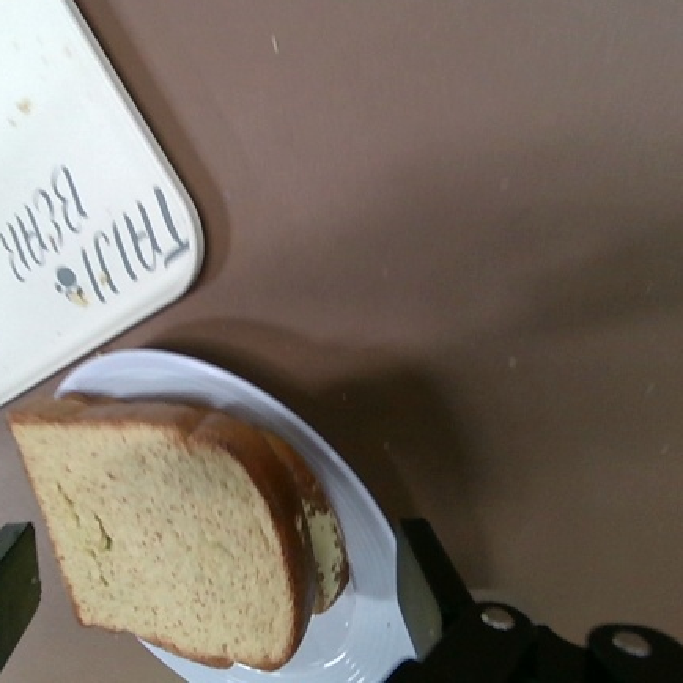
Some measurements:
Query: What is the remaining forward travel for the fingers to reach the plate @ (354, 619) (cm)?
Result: 9.7 cm.
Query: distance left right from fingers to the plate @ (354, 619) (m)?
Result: Right: 0.055 m.
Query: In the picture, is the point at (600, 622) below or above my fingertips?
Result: Below.
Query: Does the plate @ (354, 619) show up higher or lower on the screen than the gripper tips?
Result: Lower.
